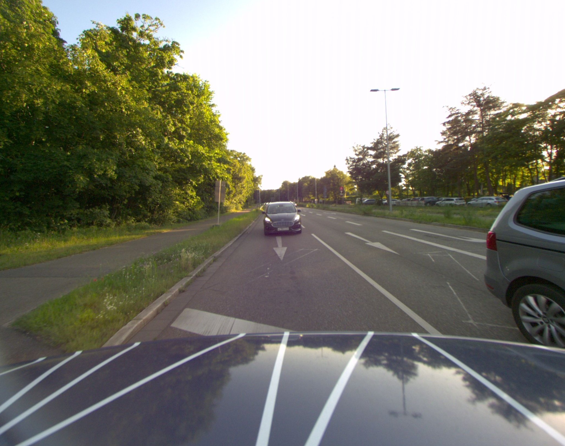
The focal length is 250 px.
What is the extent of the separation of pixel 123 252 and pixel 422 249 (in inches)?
401

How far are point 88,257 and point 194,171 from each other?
40.4ft

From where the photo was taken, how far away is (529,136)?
35024 millimetres

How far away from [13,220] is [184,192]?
9.62 metres

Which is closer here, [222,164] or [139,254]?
[139,254]

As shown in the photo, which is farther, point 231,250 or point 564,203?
point 231,250

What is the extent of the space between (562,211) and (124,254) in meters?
10.4

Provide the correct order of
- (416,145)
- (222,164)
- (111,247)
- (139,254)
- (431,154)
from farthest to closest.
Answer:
(416,145)
(431,154)
(222,164)
(111,247)
(139,254)

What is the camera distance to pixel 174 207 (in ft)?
61.7

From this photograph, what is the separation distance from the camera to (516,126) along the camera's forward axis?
117 feet

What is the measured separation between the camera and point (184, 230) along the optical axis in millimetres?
15540

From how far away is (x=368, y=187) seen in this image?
44.0 m

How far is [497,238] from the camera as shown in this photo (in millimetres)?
2818

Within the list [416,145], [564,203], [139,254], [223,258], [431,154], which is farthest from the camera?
[416,145]

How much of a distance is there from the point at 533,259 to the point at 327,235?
9568 millimetres

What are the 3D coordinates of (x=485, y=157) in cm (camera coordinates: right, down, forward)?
(3378, -1087, 4025)

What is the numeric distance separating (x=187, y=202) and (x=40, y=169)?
453 inches

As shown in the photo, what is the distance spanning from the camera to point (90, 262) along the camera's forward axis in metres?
7.59

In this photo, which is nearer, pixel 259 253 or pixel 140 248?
pixel 259 253

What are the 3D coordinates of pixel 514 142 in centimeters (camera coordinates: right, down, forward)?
(3428, -1192, 3542)

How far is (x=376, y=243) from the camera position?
9.32 metres

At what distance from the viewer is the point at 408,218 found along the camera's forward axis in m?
16.0

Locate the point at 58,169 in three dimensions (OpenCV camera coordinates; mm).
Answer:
(-9031, -2161, 10067)
